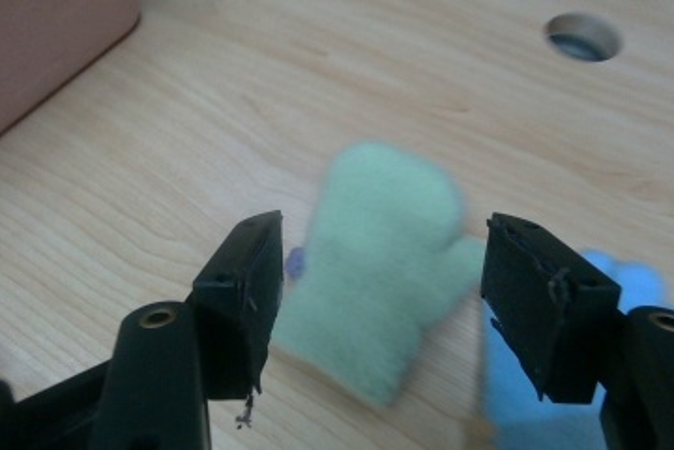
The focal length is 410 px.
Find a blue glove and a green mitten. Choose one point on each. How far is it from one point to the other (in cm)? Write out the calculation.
Blue glove: pixel (547, 413), depth: about 15.8 cm
Green mitten: pixel (373, 282), depth: about 17.5 cm
Difference in the image plane: about 8.3 cm
Depth difference = 17.5 - 15.8 = 1.7 cm
Total distance = sqrt(difference in the image plane^2 + depth difference^2) = sqrt(8.3^2 + 1.7^2) = 8.5 cm
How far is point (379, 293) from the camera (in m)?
0.172
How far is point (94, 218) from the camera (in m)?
0.211
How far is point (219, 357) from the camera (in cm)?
7.4
